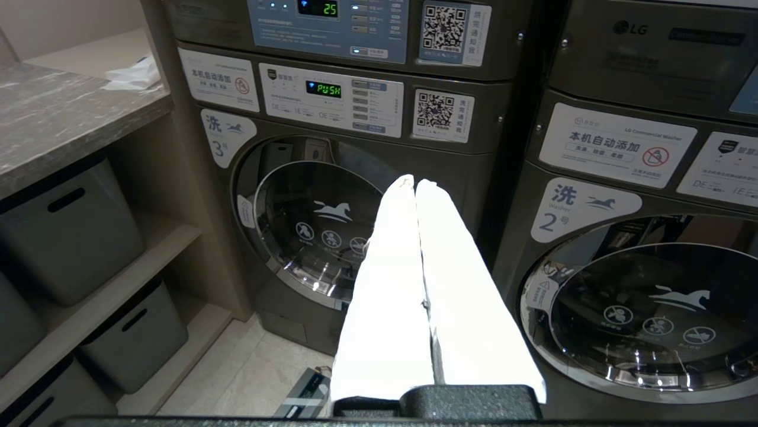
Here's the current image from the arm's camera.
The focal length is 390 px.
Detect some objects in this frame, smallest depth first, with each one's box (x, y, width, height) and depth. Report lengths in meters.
1. dark gray washing machine: [493, 0, 265, 421]; 0.722 m
2. dark gray washing machine: [166, 0, 365, 354]; 0.750 m
3. gray storage bin: [0, 155, 143, 150]; 0.859 m
4. white tissue: [102, 54, 58, 37]; 0.926 m
5. gray storage bin: [0, 356, 117, 71]; 0.935 m
6. gray storage bin: [79, 277, 109, 116]; 1.103 m

